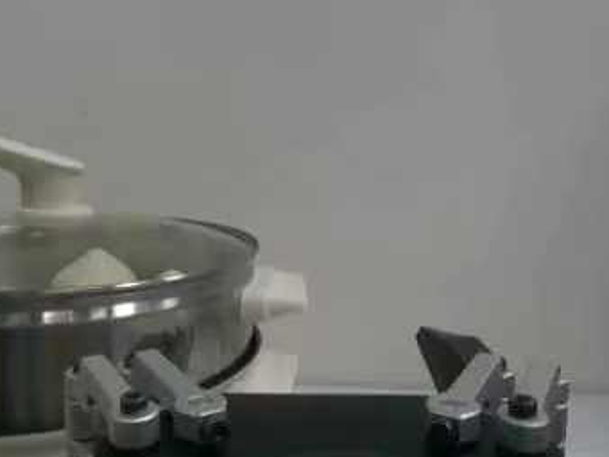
- What's the range from the camera to the surface at (570, 99) (centimeters)? Round it.
= 68
- How far into the scene is the surface at (67, 257), counting from the camera (centimeters)? Round it.
= 37
- Say the depth of the cover at (33, 255). (Unit: centimeters) Round it.
= 38
- What's the camera's distance to the steamer at (8, 352) (centimeters)? Round it.
= 29
